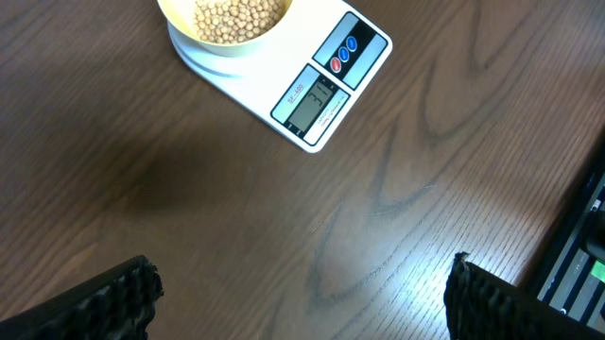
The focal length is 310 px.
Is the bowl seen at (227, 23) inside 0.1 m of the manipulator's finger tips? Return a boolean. false
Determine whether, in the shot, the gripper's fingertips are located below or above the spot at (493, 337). above
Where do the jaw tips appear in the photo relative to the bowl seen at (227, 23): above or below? below
